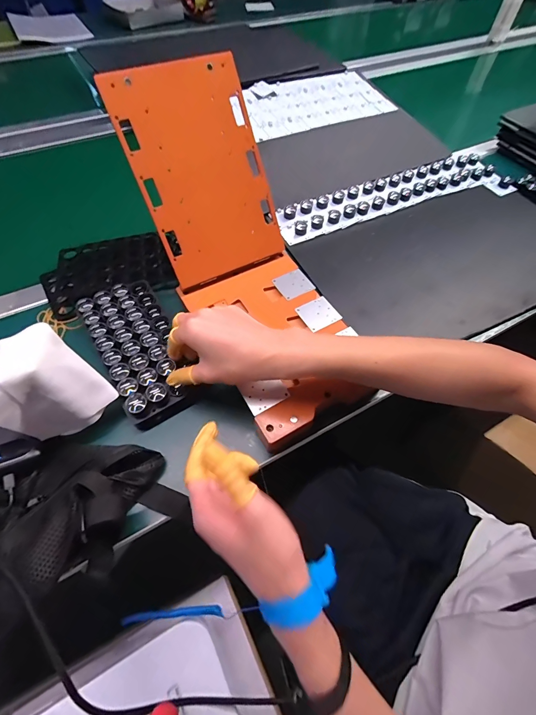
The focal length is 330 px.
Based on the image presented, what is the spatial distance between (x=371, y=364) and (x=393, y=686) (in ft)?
1.09

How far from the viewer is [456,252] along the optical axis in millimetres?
560

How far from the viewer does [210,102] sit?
39.4 centimetres

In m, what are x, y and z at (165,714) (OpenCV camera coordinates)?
(-0.096, 0.332, 0.308)

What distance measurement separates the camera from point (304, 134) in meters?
0.69

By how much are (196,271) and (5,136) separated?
62.7 cm

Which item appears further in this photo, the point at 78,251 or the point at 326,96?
the point at 326,96

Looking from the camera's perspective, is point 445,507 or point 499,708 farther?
point 445,507

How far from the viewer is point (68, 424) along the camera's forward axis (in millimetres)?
339

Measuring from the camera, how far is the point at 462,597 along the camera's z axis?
15.10 inches

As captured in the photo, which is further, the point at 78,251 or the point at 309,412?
the point at 78,251

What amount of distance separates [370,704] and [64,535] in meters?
0.29

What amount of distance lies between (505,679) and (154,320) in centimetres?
50.5

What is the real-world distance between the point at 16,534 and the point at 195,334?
254mm

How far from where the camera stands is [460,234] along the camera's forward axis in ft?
1.90

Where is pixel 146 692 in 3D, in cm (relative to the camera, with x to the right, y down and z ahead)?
(-11.5, 31.7, 31.3)

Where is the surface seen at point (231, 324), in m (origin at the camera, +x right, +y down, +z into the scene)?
(-0.037, -0.033, 0.333)

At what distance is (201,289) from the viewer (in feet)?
1.47

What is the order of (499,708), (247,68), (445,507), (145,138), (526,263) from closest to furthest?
(499,708) < (145,138) < (445,507) < (526,263) < (247,68)

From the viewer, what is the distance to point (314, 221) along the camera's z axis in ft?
1.82

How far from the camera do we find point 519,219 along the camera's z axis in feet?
1.95

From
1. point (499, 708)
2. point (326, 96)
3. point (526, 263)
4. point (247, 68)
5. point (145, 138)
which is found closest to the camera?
point (499, 708)

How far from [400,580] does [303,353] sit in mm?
327
